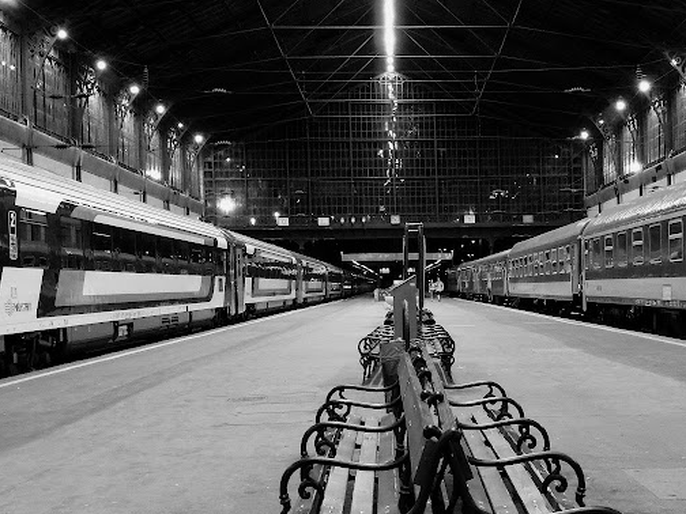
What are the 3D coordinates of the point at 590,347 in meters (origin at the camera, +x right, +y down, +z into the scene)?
(5.14, 1.88, 17.94)

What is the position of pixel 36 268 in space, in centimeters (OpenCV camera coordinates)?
(-533, 21, 1544)

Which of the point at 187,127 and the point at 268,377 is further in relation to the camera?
the point at 187,127

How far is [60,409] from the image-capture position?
411 inches

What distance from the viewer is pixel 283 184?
68908 mm

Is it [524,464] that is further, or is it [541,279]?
[541,279]

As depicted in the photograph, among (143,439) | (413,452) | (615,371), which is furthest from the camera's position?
(615,371)

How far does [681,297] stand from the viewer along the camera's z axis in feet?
66.0

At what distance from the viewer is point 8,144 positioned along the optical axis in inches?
1317

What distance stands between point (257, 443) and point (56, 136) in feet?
104

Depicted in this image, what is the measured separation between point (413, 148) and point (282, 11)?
23.7 meters

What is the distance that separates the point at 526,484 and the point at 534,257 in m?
37.4

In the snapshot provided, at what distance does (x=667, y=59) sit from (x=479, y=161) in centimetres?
2830

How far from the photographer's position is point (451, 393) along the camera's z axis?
11038mm

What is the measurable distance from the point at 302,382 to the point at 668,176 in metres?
36.2

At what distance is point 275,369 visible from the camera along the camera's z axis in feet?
48.4

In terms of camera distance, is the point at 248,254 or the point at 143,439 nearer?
the point at 143,439

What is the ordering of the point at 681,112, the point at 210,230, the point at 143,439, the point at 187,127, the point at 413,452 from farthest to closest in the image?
1. the point at 187,127
2. the point at 681,112
3. the point at 210,230
4. the point at 143,439
5. the point at 413,452

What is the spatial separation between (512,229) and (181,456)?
58.3 meters

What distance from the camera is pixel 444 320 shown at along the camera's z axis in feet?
106

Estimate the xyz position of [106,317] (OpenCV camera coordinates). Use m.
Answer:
(-5.07, 1.31, 18.97)

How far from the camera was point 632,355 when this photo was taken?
15837mm

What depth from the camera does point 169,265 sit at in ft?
80.4
